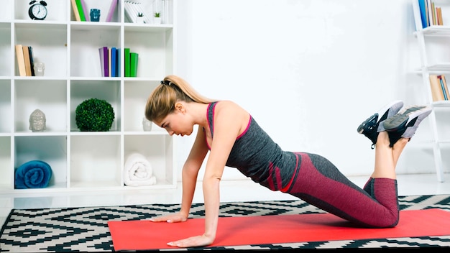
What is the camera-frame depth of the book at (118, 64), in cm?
408.6
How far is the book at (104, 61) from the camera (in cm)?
407.4
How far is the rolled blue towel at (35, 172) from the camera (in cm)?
394.1
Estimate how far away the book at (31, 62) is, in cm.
397.2
